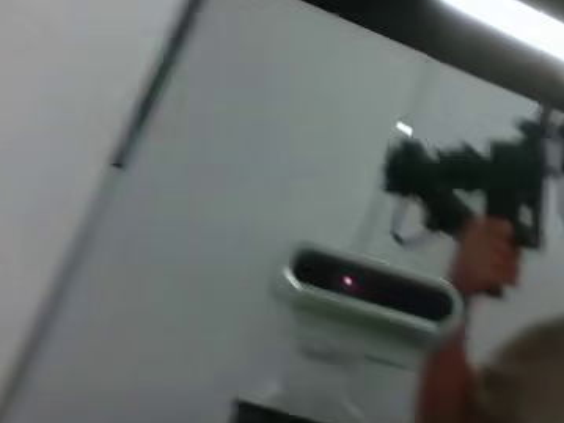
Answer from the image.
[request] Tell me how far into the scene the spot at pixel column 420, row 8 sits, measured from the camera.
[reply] Roughly 372.6 cm.
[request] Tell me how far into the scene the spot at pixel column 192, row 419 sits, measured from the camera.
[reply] Roughly 131.8 cm.
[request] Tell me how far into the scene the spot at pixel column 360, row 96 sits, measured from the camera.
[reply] Roughly 153.6 cm.
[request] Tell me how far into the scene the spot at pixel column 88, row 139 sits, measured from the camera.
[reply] Roughly 91.5 cm.
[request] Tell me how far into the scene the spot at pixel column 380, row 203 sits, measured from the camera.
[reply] Roughly 146.9 cm.
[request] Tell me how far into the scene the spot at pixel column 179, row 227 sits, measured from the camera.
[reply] Roughly 141.1 cm.
